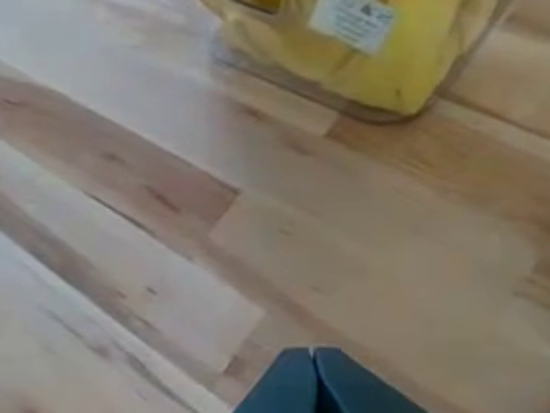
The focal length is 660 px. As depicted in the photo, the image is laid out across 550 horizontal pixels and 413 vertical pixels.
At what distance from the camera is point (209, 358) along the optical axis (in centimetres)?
29.6

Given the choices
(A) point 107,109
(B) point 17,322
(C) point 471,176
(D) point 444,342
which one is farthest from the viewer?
(A) point 107,109

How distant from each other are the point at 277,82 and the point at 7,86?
18.3cm

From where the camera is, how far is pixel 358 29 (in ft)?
0.96

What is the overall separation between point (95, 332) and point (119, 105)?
0.14m

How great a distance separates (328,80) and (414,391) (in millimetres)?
150

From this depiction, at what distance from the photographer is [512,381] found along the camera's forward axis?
0.841 ft

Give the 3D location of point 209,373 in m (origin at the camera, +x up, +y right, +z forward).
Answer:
(-0.075, -0.029, 0.293)

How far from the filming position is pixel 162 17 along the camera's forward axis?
41.4cm

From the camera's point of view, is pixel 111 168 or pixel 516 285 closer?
pixel 516 285

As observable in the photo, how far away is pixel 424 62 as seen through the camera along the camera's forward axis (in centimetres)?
30.6

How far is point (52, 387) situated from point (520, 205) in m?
0.23

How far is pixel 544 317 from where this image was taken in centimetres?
26.5

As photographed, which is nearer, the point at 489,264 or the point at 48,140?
the point at 489,264

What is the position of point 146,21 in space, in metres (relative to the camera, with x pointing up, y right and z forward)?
(0.113, -0.080, 0.417)

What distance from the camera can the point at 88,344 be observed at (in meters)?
0.32

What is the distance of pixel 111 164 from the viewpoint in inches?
14.54

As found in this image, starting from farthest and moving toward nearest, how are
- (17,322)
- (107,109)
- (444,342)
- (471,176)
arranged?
(107,109), (17,322), (471,176), (444,342)

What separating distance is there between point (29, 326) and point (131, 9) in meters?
0.21

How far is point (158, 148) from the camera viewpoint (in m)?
0.36

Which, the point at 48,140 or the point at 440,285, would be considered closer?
the point at 440,285

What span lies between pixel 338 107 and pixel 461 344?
137 mm

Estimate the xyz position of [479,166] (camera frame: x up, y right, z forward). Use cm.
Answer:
(1.7, 9.2, 30.5)
